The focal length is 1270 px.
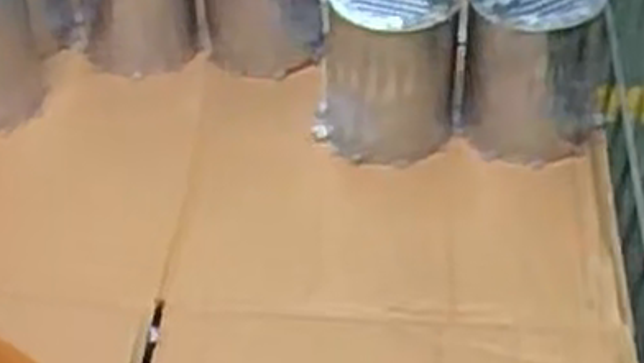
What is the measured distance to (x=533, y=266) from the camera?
79.5cm

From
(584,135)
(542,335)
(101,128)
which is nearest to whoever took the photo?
(542,335)

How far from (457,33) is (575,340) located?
0.222 meters

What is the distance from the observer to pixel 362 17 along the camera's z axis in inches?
32.73

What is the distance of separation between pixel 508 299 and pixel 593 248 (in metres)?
0.073

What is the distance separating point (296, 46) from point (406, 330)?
11.95 inches

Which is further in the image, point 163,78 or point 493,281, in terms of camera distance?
point 163,78

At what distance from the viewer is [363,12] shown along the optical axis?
0.835m

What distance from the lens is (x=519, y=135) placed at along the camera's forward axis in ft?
2.903

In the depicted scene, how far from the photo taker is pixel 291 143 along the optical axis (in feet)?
3.052

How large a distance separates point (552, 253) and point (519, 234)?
0.028 metres

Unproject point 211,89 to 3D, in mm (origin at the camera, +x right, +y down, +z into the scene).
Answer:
(-87, -72, 989)

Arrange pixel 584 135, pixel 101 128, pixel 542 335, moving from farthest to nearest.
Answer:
pixel 101 128, pixel 584 135, pixel 542 335

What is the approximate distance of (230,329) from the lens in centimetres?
78.7

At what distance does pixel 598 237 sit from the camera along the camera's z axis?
825 mm

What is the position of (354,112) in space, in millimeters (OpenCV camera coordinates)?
(22, -48, 884)

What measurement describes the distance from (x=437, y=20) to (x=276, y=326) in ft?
0.739

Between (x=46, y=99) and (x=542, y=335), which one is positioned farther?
(x=46, y=99)

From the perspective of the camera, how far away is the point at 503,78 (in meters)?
0.856

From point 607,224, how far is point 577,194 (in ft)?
0.101

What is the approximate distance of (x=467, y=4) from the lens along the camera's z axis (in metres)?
0.826

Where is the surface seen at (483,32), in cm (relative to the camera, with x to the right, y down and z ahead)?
(10.4, -9.6, 83.3)
